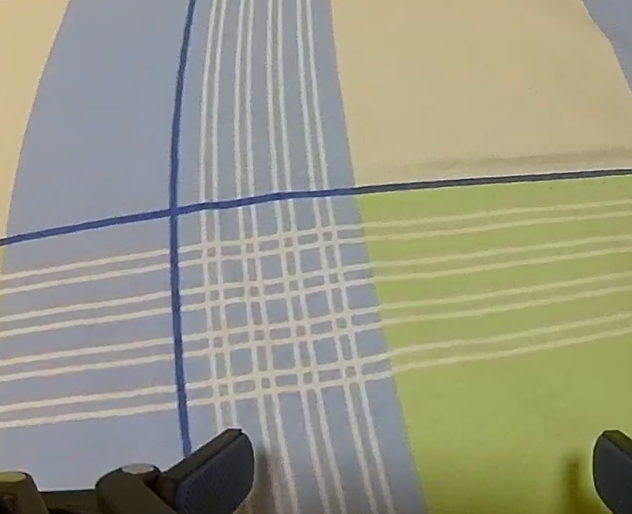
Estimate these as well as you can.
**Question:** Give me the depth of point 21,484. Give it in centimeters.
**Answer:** 8.8 centimeters

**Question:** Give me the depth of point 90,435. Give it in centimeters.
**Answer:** 18.7 centimeters

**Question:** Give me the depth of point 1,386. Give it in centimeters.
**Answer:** 19.6 centimeters

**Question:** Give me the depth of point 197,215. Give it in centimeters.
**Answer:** 22.6 centimeters

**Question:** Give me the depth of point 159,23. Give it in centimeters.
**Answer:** 28.0 centimeters

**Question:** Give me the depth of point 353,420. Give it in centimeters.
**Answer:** 18.8 centimeters

